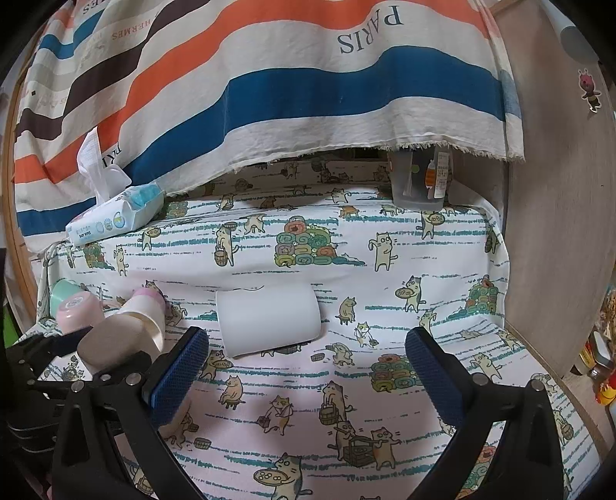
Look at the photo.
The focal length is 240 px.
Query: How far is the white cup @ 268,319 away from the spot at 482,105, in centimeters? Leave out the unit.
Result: 34.2
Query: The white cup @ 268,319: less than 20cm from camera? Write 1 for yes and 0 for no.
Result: 0
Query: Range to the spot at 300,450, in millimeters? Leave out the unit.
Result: 146
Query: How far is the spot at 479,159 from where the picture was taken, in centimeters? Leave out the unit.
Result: 29.1
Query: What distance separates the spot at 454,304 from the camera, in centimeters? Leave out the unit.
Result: 31.0
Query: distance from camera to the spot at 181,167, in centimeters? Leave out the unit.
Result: 32.2
